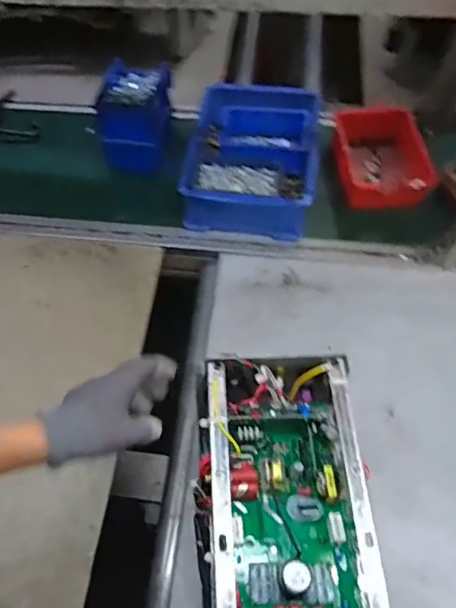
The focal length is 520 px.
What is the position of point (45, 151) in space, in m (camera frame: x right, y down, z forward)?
(-0.367, -0.299, 1.038)

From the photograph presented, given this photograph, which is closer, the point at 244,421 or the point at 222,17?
the point at 244,421

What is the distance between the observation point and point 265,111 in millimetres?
980

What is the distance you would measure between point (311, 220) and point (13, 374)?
2.058 ft

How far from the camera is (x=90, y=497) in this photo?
615 millimetres

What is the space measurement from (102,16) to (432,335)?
3.000 feet

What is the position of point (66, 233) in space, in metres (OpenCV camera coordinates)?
(-0.282, -0.120, 0.895)

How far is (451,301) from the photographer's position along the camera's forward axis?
2.746 feet

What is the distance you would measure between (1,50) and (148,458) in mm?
977

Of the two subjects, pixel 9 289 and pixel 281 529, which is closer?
pixel 281 529

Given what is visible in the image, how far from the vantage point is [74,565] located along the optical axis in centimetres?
57.1

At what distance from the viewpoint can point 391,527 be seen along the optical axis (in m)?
0.61

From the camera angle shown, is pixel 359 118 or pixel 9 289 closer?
pixel 9 289

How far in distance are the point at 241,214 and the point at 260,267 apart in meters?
0.10

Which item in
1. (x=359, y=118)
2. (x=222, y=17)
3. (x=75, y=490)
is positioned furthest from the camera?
(x=222, y=17)

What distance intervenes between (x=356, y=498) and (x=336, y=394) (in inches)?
3.65

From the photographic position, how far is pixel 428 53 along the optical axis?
115.2cm

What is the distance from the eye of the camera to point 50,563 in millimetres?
571

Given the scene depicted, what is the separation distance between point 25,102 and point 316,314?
781mm

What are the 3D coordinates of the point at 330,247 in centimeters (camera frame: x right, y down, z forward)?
(16.4, -8.7, 88.4)

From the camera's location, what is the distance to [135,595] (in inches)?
29.63

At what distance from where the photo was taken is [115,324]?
86.8 cm

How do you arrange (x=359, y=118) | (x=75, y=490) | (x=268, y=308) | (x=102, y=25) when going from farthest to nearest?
(x=102, y=25), (x=359, y=118), (x=268, y=308), (x=75, y=490)
